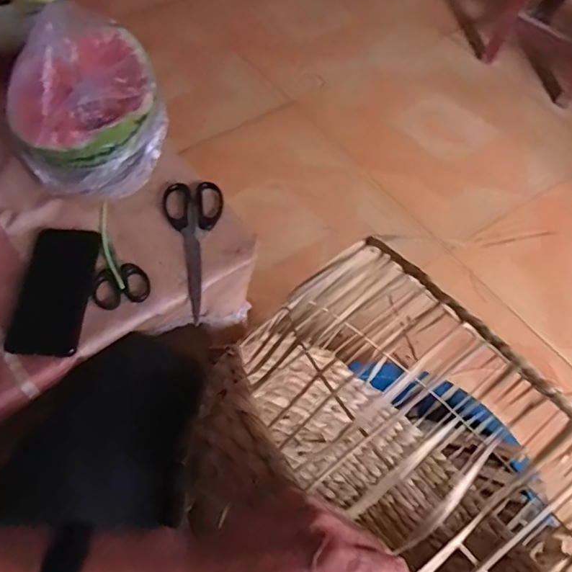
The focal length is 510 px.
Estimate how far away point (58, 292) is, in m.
0.577
